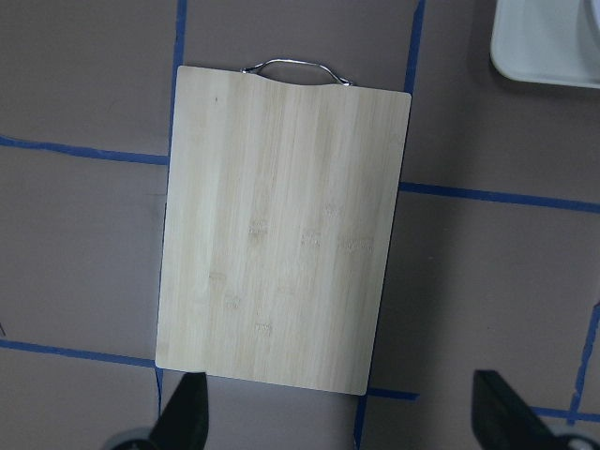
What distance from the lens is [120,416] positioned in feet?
1.711

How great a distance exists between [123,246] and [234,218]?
0.438 feet

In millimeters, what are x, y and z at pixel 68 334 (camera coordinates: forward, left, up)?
(508, 273, -126)

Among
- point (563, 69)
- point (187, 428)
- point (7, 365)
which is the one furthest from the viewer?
point (7, 365)

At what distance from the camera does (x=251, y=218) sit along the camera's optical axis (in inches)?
18.35

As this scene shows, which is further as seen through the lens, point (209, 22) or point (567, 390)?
point (567, 390)

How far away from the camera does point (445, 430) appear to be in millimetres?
505

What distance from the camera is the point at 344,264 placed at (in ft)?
1.543

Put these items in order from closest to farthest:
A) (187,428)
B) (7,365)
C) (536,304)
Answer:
(187,428), (536,304), (7,365)

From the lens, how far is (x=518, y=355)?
48.6 centimetres

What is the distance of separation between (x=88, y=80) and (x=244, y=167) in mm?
190

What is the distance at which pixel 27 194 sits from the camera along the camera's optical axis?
48.3 cm

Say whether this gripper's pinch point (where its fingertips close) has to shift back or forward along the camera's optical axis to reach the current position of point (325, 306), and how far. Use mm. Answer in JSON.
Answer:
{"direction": "forward", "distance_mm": 318}

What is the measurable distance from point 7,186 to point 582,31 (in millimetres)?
627

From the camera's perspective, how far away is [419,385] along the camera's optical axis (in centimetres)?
49.8

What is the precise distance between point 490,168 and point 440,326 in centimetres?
18.1

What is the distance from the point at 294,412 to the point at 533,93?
43.5cm

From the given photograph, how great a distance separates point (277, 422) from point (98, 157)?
1.192 ft

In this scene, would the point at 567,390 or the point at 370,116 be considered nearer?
the point at 370,116

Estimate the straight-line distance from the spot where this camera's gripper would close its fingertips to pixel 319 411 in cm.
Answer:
38.2

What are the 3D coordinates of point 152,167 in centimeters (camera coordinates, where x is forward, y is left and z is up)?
(47.2, 16.3, 6.5)

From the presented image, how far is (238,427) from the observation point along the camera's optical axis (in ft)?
1.693

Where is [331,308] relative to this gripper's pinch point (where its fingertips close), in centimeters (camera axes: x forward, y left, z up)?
(31.8, -1.9, -3.3)

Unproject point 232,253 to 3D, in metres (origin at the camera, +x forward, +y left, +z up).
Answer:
(0.473, 0.077, -0.029)

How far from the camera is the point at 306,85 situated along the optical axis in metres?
0.447

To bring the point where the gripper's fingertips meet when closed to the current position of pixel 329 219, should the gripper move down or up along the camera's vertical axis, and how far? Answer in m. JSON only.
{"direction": "up", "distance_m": 0.065}

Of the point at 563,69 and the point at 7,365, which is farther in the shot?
the point at 7,365
